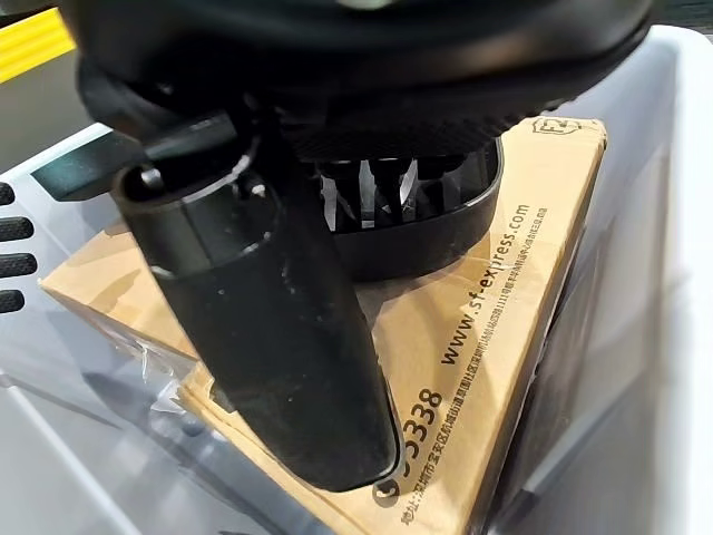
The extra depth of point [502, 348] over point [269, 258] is 5.8 cm.
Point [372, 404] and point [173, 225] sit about 5.6 cm from each other.
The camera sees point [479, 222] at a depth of 12.0 cm.
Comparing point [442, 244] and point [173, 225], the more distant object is point [442, 244].
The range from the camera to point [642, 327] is 9.4 cm.
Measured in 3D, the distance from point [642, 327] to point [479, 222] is 5.6 cm.
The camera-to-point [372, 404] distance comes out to 7.8 cm.
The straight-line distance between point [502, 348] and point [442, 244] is 4.1 cm.
